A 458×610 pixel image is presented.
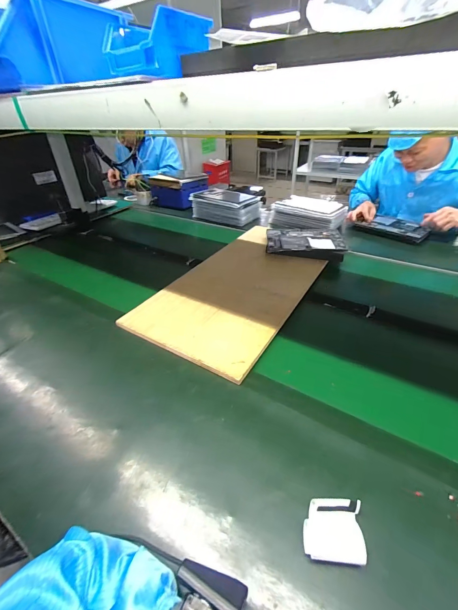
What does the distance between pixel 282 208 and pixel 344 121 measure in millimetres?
909

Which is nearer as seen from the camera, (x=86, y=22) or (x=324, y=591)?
(x=324, y=591)

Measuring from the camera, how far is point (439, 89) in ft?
0.72

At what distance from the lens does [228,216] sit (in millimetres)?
1206

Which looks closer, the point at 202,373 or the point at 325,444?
the point at 325,444

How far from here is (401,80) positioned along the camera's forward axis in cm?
23.0

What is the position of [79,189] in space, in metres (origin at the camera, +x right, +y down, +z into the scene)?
(-0.608, -0.468, 1.131)

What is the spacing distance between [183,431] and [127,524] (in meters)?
0.14

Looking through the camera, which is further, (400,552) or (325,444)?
(325,444)

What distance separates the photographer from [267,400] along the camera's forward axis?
0.51 meters

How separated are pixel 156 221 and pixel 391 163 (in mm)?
1137

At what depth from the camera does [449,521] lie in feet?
1.16

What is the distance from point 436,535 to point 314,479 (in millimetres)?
150

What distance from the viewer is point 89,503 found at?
0.41 meters

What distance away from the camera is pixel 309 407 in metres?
0.49

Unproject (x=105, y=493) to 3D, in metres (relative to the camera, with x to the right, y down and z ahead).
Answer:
(-0.185, 0.282, 0.416)

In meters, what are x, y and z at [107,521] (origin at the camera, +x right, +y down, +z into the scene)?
(-0.170, 0.303, 0.388)

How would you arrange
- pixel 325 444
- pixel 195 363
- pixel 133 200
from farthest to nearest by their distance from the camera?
pixel 133 200
pixel 195 363
pixel 325 444

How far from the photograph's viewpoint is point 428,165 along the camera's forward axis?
3.392ft

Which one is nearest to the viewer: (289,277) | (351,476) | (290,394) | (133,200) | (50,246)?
(351,476)

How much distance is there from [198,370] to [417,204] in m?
1.17

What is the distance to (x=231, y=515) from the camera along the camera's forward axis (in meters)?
0.38
